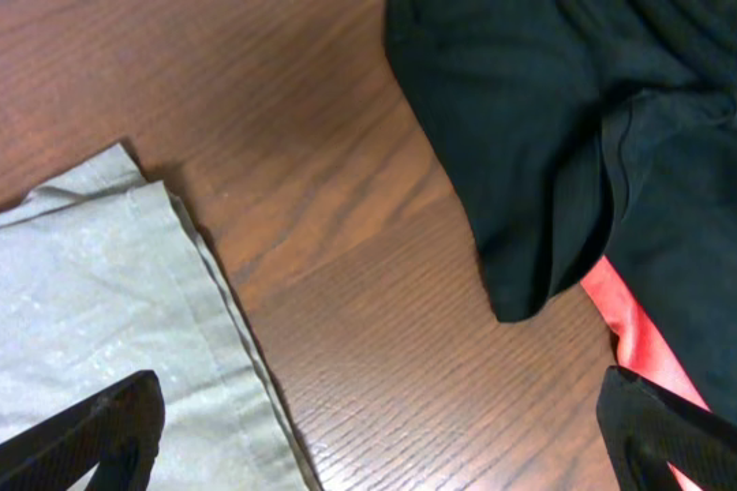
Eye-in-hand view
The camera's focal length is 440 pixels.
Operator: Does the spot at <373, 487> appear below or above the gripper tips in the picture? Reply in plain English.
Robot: In the picture, the spot at <373, 487> is below the gripper tips.
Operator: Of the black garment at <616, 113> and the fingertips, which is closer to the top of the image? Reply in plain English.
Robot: The black garment at <616, 113> is nearer the top of the image than the fingertips.
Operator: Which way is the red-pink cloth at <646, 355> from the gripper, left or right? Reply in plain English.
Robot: Measured against the claw, the red-pink cloth lies right.
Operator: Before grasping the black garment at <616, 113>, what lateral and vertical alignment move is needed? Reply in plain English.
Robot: You point straight at the black garment at <616, 113> after moving 12.7 cm right and 3.7 cm up.
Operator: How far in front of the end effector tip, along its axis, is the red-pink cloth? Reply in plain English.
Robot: The along-axis distance from the fingertips to the red-pink cloth works out to 13.0 cm.
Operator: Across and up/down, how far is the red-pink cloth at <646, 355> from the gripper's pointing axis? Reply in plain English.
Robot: To center the red-pink cloth at <646, 355> on the tool axis, the gripper moves 15.2 cm right and 9.0 cm down.
